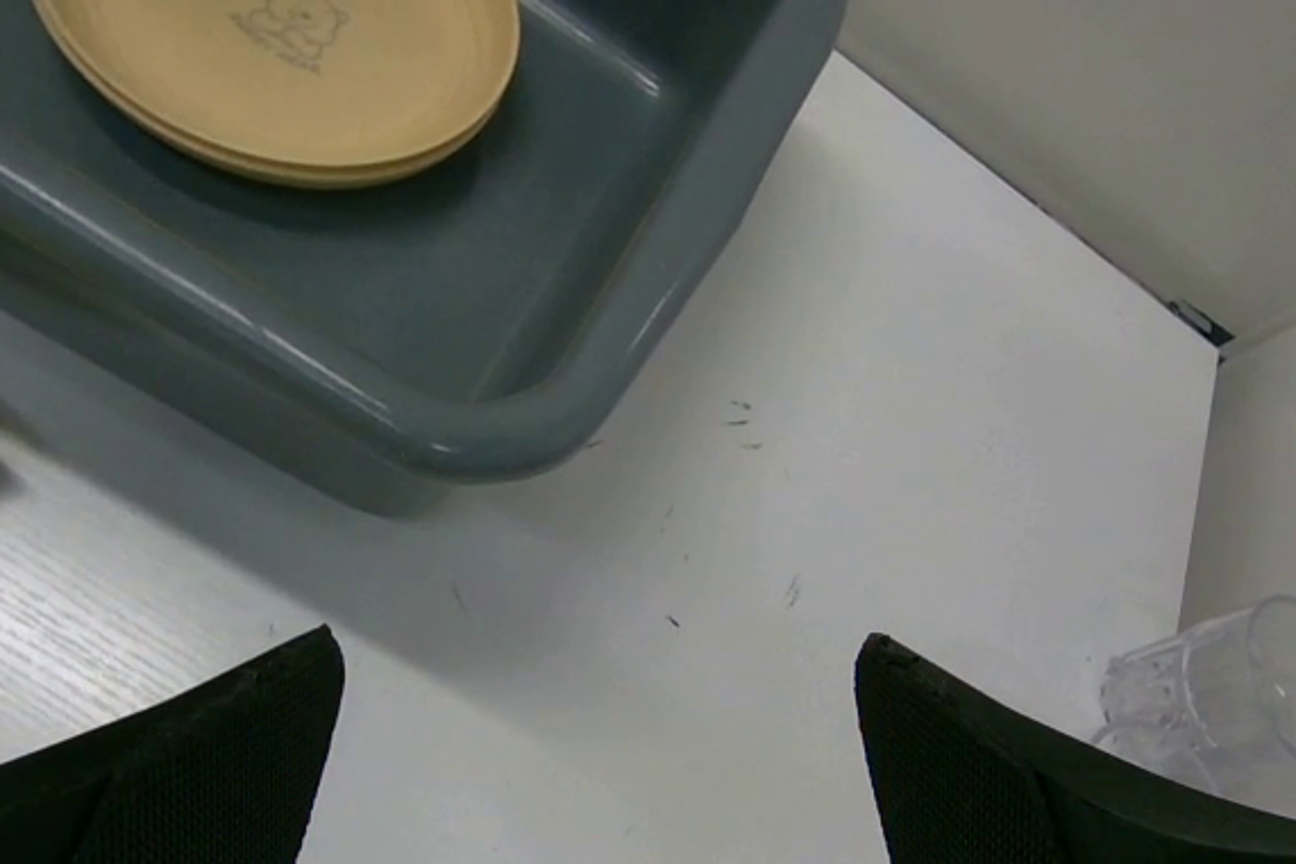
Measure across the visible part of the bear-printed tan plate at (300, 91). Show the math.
Physical size ≈ 16.0 cm
Opposite edges: (103, 92), (502, 92)
Apparent size = 502 − 103 = 399 px
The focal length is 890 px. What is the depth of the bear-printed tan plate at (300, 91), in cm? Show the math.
Distance from the camera = focal length × physical size ÷ apparent size = 890 × 16.0 ÷ 399 = 35.7 cm
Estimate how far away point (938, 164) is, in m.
0.580
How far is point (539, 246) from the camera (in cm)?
42.5
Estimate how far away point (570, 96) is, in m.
0.465
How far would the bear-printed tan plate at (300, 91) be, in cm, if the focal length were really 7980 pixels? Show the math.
Distance from the camera = focal length × physical size ÷ apparent size = 7980 × 16.0 ÷ 399 = 320.0 cm
